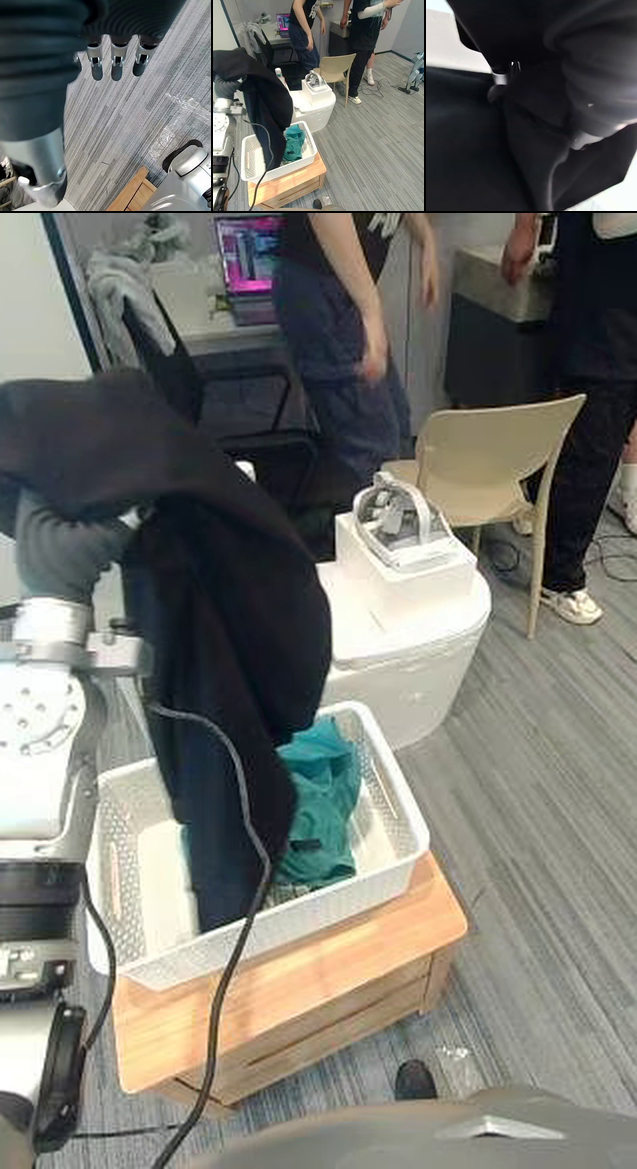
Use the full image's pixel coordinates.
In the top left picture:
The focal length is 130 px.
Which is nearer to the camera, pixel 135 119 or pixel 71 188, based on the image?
pixel 135 119

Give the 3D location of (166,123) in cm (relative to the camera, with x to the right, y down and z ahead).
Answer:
(27.5, 8.2, 58.5)

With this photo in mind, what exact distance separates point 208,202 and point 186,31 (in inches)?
24.00

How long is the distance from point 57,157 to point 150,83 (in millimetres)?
613

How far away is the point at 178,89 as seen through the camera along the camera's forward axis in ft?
1.856

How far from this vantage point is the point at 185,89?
55.5 cm

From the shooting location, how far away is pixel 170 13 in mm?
61

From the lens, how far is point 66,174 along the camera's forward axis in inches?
3.31

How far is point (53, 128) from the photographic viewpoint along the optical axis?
0.064 metres

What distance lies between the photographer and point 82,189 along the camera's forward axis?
82.7 centimetres

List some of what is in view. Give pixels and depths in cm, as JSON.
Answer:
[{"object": "grey floor", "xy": [171, 66], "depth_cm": 58.1}]

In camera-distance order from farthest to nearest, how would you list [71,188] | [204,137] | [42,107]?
[71,188]
[204,137]
[42,107]

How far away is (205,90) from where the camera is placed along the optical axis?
52.2 centimetres

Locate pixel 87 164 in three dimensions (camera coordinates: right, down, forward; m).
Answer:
(-0.112, 0.365, 0.810)

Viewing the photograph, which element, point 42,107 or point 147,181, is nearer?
point 42,107

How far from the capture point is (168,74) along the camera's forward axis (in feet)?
1.925

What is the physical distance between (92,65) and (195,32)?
59.8 centimetres

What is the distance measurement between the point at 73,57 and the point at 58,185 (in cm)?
7.2
